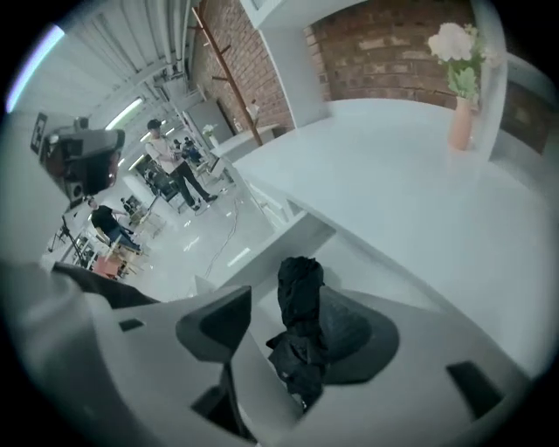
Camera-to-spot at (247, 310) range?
Approximately 8.5 centimetres.

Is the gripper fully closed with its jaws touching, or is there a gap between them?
There's a gap between them.

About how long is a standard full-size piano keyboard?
About 1.2 metres.

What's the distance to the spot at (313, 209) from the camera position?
Approximately 19.6 centimetres.

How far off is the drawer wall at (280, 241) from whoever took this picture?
Approximately 24.2 centimetres.

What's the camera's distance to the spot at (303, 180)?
Approximately 24.9 centimetres.

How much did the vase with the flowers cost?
Can't tell from the photo.

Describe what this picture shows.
A wide-angle view from a gripper reaching toward a dark, crumpled item in an open white drawer, with a white surface, flowers in a vase, brick walls and people in a bright room behind.

